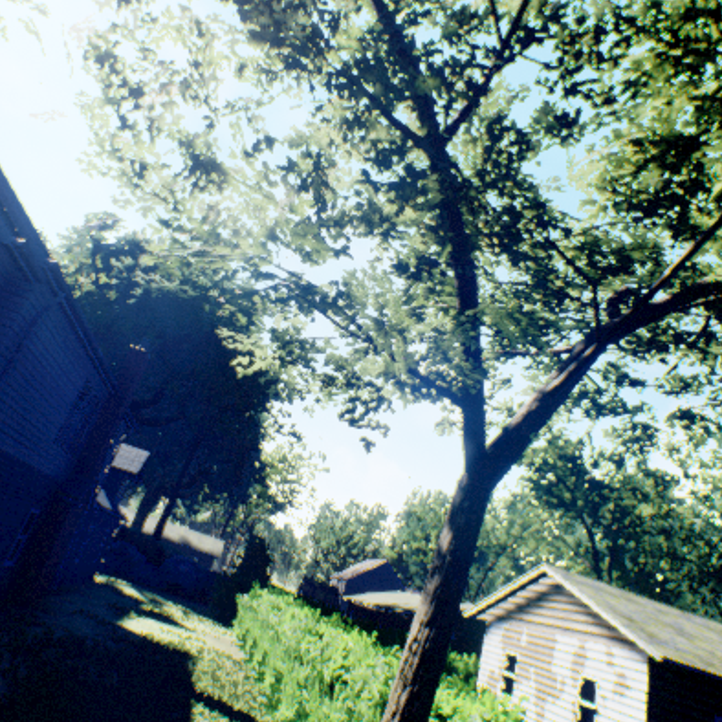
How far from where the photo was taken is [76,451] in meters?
18.9

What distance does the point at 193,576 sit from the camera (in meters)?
45.3

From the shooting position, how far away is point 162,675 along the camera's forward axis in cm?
1534

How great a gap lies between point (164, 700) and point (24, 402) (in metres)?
7.22

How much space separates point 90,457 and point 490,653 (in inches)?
715

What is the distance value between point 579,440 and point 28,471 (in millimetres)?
41168

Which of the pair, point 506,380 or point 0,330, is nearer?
point 0,330

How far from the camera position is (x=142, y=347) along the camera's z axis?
21.2 m

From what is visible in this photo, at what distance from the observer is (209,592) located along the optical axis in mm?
45258

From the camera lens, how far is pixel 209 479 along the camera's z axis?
78.0 meters

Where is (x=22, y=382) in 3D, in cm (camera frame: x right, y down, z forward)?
(-744, 44, 1248)

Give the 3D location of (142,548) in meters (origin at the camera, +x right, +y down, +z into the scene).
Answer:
(-16.90, 14.25, 45.32)

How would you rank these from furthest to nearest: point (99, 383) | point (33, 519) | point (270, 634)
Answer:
point (270, 634) > point (99, 383) > point (33, 519)

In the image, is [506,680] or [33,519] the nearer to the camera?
[33,519]

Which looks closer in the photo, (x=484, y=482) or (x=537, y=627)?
(x=484, y=482)

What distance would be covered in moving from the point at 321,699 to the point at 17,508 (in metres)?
9.32

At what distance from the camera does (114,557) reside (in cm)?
4206

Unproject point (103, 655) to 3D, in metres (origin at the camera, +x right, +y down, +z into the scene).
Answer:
(-6.50, 7.32, 14.99)

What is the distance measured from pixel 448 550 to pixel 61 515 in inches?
600

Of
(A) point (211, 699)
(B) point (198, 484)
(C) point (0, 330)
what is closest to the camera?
(C) point (0, 330)

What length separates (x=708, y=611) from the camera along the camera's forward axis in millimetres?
80128

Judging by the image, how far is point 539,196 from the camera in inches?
344

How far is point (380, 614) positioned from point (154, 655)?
125 feet
